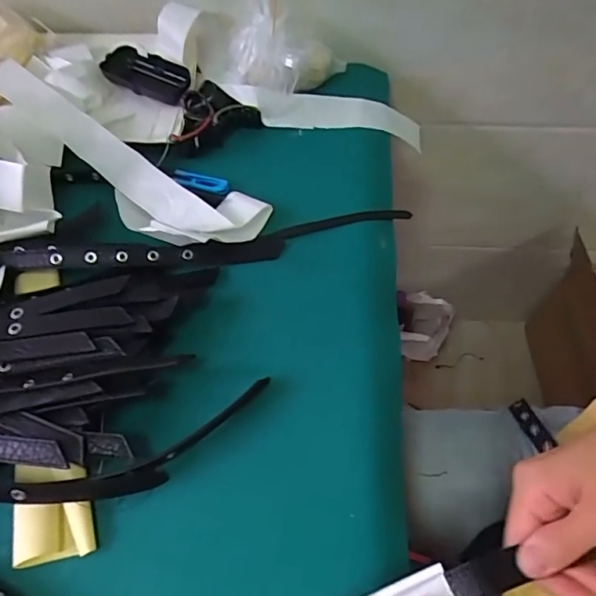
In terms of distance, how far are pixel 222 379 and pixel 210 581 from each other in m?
0.154

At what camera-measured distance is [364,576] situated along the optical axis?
0.359m

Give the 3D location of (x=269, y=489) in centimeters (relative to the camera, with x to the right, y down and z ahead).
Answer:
(-2.3, 15.2, 38.6)

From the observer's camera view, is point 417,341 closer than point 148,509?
No

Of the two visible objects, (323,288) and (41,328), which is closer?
(41,328)

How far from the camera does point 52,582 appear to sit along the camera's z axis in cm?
34.4

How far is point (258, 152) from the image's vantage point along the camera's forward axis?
22.34 inches

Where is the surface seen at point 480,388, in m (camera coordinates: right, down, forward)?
(0.464, 0.229, 1.240)

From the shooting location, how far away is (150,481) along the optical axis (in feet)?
1.219

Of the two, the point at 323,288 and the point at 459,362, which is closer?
the point at 323,288

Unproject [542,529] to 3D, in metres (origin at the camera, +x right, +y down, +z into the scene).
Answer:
(0.140, 0.133, 0.279)

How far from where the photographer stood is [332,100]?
0.609 meters

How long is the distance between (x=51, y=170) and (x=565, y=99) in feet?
2.345

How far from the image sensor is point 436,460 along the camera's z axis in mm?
494

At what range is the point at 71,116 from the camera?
55.8cm

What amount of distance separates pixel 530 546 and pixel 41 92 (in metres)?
0.650

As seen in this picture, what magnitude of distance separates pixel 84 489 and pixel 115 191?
0.309m

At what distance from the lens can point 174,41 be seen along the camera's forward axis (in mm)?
605

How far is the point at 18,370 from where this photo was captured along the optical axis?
1.299 ft

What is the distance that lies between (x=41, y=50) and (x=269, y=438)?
566 millimetres

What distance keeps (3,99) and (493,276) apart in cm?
96.3

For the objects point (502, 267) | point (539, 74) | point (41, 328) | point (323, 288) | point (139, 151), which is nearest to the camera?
point (41, 328)

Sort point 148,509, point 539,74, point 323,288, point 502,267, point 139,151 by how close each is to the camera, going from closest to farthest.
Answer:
point 148,509, point 323,288, point 139,151, point 539,74, point 502,267
